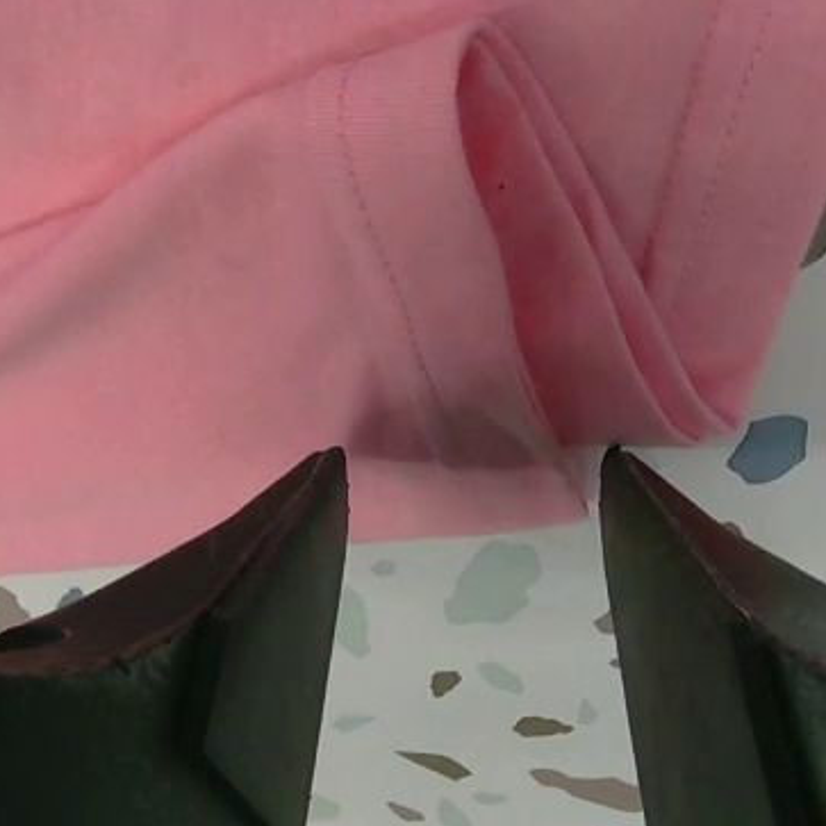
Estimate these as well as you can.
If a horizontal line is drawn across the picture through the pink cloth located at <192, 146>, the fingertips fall below it.
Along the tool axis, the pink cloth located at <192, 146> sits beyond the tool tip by 0.03 m.
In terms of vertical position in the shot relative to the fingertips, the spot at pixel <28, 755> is further down.
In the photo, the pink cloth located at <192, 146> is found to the left of the gripper.
